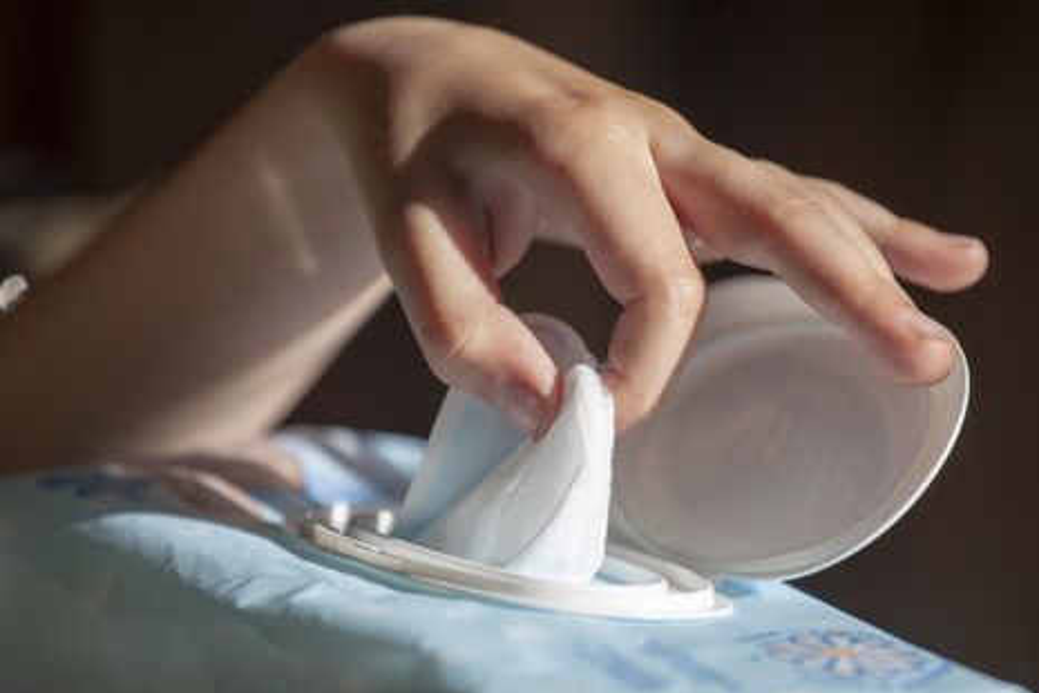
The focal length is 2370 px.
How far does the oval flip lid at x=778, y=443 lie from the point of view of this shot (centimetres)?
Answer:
50.6 cm
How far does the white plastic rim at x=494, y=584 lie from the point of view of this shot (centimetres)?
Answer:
42.7 cm
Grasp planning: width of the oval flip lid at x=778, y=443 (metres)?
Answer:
0.063 m
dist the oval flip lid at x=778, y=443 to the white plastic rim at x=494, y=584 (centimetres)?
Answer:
10.1 cm
